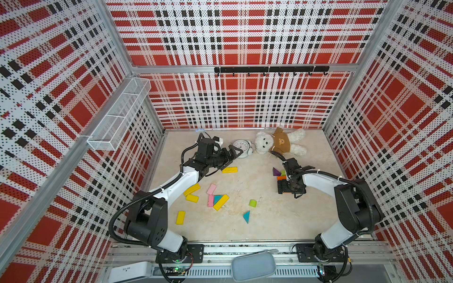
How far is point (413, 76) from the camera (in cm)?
65.1
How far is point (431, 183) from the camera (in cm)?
59.4
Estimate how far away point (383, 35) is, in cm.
77.7
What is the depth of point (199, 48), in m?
0.85
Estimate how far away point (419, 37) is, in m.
0.63
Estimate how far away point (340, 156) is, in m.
1.11
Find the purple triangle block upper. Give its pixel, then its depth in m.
(275, 173), 0.982 m
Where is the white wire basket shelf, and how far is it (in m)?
(107, 135), 0.695 m
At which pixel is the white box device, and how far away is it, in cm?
(125, 272), 65.1 cm
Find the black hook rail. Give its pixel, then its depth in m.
(310, 69), 0.893 m
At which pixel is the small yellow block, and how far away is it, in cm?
(191, 198), 90.7 cm
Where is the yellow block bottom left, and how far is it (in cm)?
(181, 215), 84.9 cm
